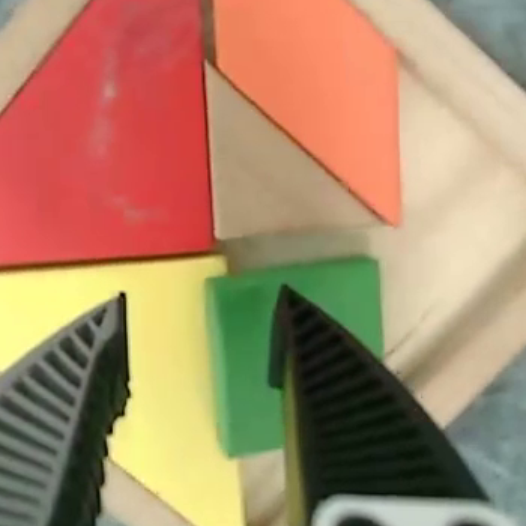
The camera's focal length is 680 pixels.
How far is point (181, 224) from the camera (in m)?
0.132
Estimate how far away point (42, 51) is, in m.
0.127
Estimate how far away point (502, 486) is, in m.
0.145
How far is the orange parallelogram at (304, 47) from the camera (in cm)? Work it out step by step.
Real span ≈ 2.4 cm
Edge pixels: (254, 103), (347, 1)
Span in pixels = √((347 - 254)² + (103 - 1)²) = 138 px
Distance = focal length · real span / span in pixels = 680 · 2.4 / 138 = 11.8 cm
